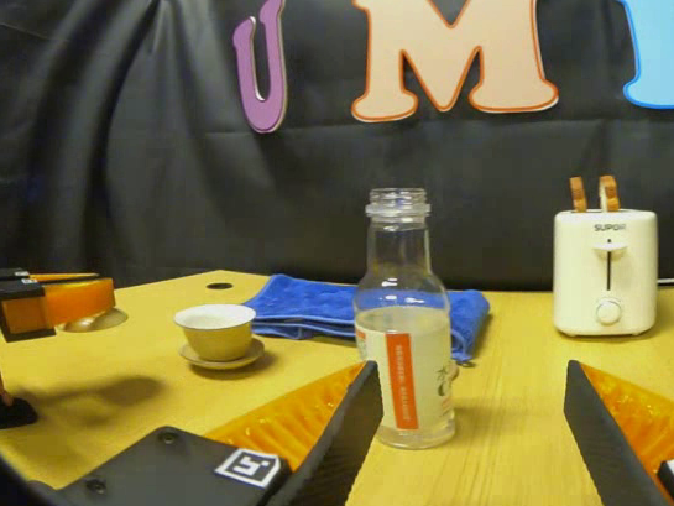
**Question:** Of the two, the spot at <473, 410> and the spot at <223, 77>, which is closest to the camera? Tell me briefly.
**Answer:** Going with the spot at <473, 410>.

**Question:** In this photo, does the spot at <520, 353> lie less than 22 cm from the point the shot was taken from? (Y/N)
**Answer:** N

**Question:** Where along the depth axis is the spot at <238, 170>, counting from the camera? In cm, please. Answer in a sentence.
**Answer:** The spot at <238, 170> sits about 88.4 cm away.

